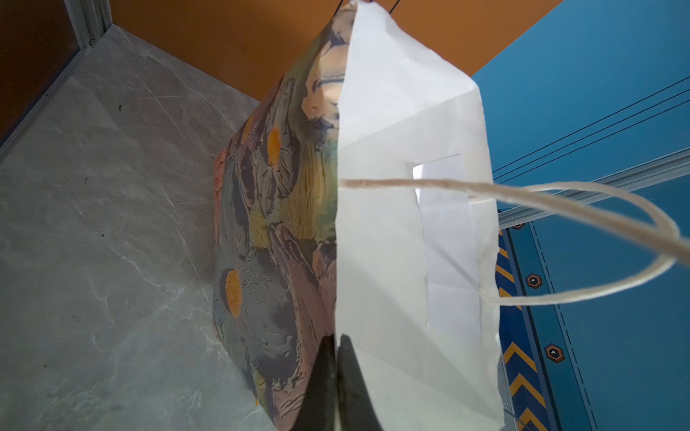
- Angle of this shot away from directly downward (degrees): 40
